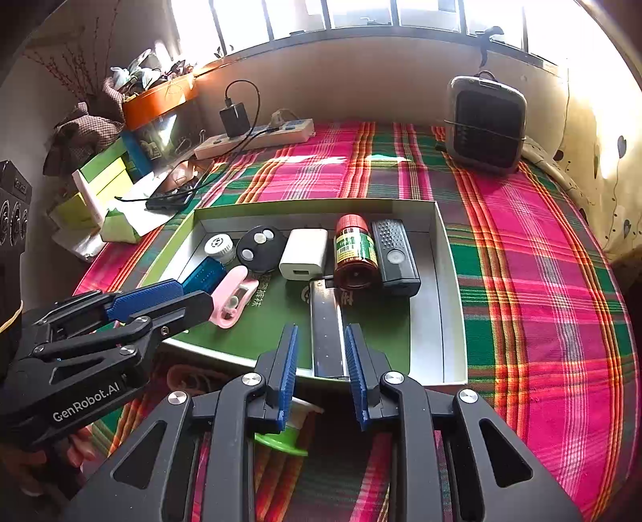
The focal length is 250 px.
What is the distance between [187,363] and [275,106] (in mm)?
569

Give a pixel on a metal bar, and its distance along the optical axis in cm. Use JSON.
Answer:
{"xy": [325, 321], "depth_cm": 15.7}

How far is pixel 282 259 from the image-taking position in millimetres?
183

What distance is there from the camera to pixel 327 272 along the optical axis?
18.7 cm

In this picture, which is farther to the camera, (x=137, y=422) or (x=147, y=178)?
(x=147, y=178)

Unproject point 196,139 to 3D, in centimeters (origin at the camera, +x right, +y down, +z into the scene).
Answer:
(-34.6, -36.4, 56.5)

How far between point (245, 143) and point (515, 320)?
482 mm

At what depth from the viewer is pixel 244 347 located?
0.16 meters

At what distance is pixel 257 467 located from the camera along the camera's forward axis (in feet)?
0.36

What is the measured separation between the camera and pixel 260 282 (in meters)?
0.20

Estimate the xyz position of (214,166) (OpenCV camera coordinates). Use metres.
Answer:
(-0.196, -0.191, 0.403)

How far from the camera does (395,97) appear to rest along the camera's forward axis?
39.9cm

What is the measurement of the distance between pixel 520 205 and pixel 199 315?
0.34m

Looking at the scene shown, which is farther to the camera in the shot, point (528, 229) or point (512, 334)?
point (528, 229)

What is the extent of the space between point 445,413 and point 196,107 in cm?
76.9

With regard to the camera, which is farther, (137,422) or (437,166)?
(437,166)

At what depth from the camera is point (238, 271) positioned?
0.18 metres

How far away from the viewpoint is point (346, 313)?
0.17 meters

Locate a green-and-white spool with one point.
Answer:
[288, 433]
